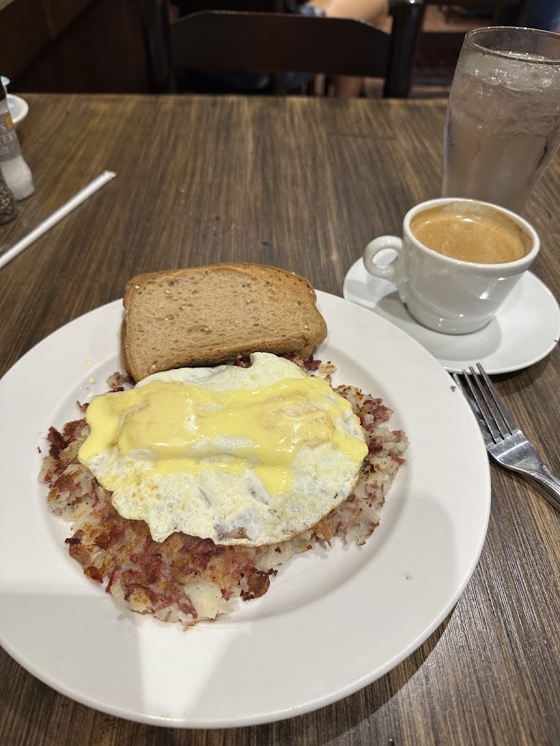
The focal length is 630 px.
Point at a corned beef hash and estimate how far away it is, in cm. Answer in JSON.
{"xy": [216, 478], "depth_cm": 32.2}
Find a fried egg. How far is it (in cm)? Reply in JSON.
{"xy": [226, 451], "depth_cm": 32.9}
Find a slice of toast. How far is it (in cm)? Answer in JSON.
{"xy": [216, 316], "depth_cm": 43.0}
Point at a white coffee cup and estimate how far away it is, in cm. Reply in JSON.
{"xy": [448, 275], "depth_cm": 39.6}
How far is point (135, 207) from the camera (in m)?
0.562
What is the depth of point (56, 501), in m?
0.328
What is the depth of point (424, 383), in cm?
37.7
